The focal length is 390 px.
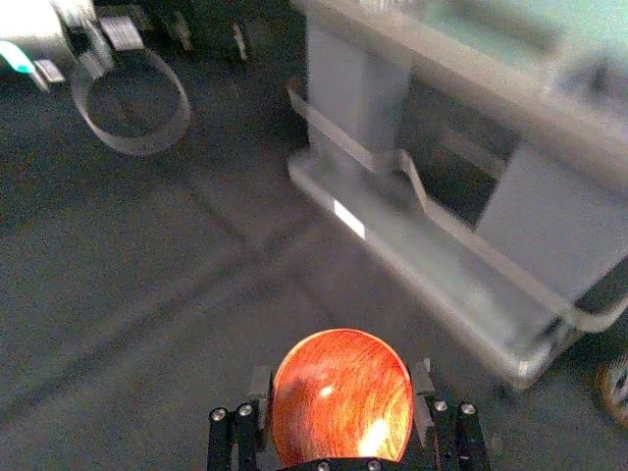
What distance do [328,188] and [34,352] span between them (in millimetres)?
236

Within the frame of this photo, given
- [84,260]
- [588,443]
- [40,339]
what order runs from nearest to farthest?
1. [588,443]
2. [40,339]
3. [84,260]

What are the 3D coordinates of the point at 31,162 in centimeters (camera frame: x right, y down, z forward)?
(-26.0, -6.8, 35.3)

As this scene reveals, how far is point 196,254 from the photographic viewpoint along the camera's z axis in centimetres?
29.6

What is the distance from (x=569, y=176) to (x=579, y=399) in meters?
0.161

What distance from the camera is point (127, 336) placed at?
0.259 metres

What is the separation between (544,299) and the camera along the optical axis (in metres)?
0.201

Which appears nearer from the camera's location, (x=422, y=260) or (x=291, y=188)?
(x=422, y=260)

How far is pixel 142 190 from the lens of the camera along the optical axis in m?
0.335

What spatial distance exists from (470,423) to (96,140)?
0.391m

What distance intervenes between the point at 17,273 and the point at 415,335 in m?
0.294

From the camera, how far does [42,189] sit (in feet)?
1.097

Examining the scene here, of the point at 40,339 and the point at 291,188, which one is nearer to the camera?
the point at 40,339

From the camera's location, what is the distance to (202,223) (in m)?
0.314

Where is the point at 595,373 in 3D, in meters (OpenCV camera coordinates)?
(0.182, 0.089, 0.248)

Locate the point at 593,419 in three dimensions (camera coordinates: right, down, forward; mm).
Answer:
(169, 111, 231)

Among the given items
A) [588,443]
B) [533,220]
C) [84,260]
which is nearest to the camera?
[533,220]

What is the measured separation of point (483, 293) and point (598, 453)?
0.351 ft

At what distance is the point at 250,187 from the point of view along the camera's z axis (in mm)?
339

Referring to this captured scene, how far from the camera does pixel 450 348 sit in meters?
0.254

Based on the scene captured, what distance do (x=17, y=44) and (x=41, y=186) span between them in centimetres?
12.3

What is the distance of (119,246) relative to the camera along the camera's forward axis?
0.300m
